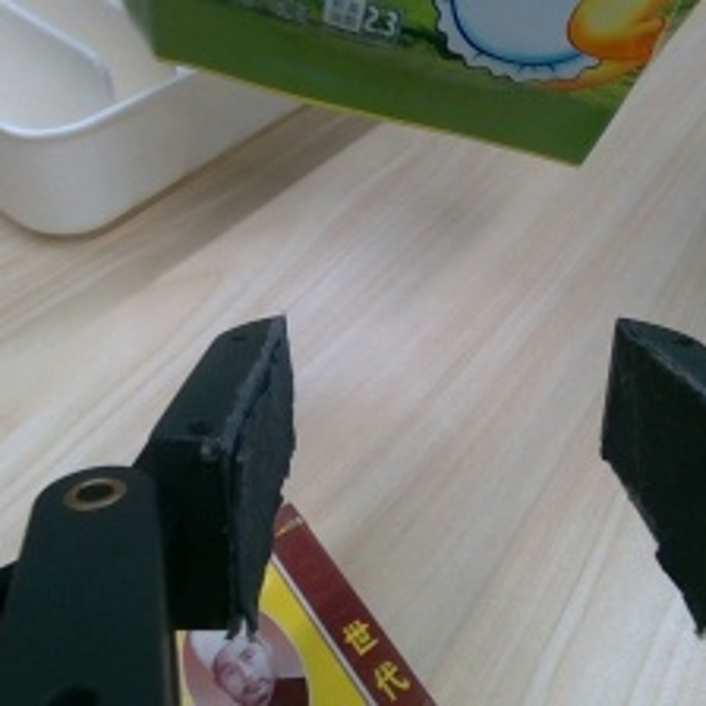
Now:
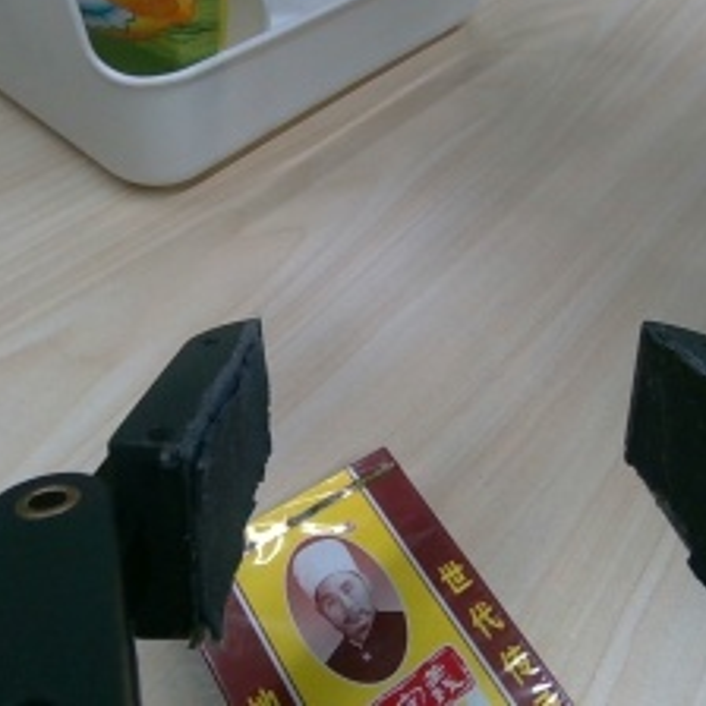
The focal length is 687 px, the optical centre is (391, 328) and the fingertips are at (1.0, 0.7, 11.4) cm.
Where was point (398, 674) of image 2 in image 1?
out of view
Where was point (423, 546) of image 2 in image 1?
[328, 606]
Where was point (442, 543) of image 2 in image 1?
[348, 602]
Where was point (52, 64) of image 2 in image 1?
out of view
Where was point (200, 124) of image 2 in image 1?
[107, 171]
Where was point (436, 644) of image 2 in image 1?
out of view
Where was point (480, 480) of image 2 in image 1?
[397, 527]
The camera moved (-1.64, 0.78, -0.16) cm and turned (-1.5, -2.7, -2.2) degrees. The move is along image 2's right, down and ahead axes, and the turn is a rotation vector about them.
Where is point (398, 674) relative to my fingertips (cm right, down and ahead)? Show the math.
In image 1: out of view, so can't triangulate
Depth by eye ≈ 14.0 cm
Right of the camera = (x − centre x) × depth / focal length = (398 − 391) × 14.0 / 687 = 0.1 cm
Down from the camera = (y − centre y) × depth / focal length = (674 − 328) × 14.0 / 687 = 7.1 cm
From the fingertips = (right, down, depth) − fingertips = (0.1, 7.1, 14.0) − (1.0, 0.7, 11.4) = (-0.9, 6.4, 2.6) cm
If I closed now, would that point be between the fingertips? no
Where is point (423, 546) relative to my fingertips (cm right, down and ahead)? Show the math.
In image 1: (328, 606)
Lens distortion: small
With the camera's turn undone = (328, 606) rotated by (1.5, 2.7, 2.2) degrees = (351, 582)
Shift in x = 351 − 423 = -72 px
Pixels from centre = 351 − 391 = -40 px
Depth = (focal length × move right − pixels from centre × move ahead) / shift = (687 × (-1.64) − (-40) × (-0.16)) / (-72) = (-1126.68 − 6.4) / (-72) = -1133.08 / (-72) = 15.7 cm
Right of the camera = (x − centre x) × depth / focal length = (423 − 391) × 15.7 / 687 = 0.7 cm
Down from the camera = (y − centre y) × depth / focal length = (546 − 328) × 15.7 / 687 = 5.0 cm
From the fingertips = (right, down, depth) − fingertips = (0.7, 5.0, 15.7) − (1.0, 0.7, 11.4) = (-0.3, 4.3, 4.3) cm
If I closed now, would that point be between the fingertips? no
